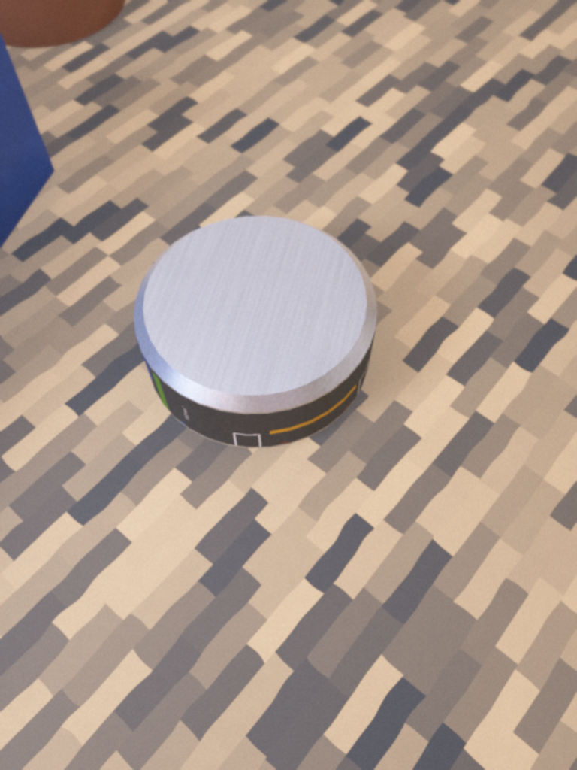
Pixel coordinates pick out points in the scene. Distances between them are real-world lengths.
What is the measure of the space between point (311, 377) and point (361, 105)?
18.5cm

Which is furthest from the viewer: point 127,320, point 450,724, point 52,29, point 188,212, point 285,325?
point 52,29

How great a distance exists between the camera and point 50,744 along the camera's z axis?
0.193 meters

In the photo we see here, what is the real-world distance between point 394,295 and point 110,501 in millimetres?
137

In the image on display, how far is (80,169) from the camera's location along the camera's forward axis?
1.023ft

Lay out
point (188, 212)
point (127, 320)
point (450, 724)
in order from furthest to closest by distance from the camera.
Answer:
point (188, 212) → point (127, 320) → point (450, 724)

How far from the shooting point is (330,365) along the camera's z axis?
21.6 cm

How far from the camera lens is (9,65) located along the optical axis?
26.3 centimetres

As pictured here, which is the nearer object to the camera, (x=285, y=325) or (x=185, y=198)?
(x=285, y=325)

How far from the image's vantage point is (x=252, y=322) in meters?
0.224

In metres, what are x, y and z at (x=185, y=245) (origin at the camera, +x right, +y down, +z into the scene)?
(-0.037, -0.051, 0.242)

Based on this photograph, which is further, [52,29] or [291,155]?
[52,29]

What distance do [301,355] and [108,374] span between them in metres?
0.083

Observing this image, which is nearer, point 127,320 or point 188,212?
point 127,320

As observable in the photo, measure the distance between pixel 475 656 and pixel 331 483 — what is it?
0.232 ft

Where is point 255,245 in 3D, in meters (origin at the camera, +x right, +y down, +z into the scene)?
(-0.012, -0.051, 0.242)

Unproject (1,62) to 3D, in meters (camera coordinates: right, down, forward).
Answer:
(-0.111, -0.125, 0.258)

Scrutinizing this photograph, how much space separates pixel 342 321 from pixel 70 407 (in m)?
0.107

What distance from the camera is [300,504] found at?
22.9 cm

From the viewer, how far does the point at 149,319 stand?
0.225 metres

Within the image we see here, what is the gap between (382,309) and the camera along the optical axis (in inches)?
10.65

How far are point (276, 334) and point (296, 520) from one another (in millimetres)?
63

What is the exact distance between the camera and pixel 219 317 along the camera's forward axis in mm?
226
